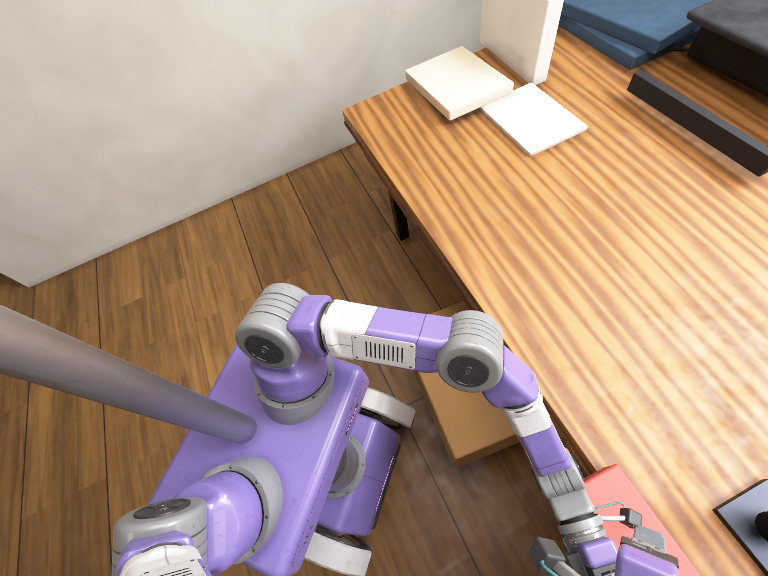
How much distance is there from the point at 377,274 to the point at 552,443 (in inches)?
57.96

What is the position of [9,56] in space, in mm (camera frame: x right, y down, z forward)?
(-1508, -932, 1530)

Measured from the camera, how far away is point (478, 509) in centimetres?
142.0

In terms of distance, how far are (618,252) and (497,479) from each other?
96.2 cm

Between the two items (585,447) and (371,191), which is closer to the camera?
(585,447)

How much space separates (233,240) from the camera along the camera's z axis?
228.2cm

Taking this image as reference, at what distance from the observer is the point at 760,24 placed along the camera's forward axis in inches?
42.52

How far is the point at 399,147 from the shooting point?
134.1cm

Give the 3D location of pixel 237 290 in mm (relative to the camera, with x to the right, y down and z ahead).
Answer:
(-807, 14, 2093)

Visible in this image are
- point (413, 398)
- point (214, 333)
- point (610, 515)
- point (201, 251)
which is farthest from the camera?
point (201, 251)

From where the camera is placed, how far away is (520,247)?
1.06 m

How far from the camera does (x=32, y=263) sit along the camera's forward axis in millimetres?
2236

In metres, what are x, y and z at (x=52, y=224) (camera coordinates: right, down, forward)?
(-1.843, -0.353, 2.113)

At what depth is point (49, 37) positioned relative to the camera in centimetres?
153.7

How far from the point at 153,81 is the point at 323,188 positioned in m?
0.99

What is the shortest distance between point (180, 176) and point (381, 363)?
7.060 ft

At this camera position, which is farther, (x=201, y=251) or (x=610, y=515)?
(x=201, y=251)

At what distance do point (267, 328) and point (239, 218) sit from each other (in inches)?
78.14

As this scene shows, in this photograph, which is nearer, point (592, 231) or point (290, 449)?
point (290, 449)

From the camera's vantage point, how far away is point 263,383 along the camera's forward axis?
26.47 inches

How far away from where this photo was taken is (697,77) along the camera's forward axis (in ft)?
4.23

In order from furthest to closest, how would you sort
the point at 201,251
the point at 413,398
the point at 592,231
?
the point at 201,251 → the point at 413,398 → the point at 592,231

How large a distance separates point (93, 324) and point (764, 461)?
2.75 meters
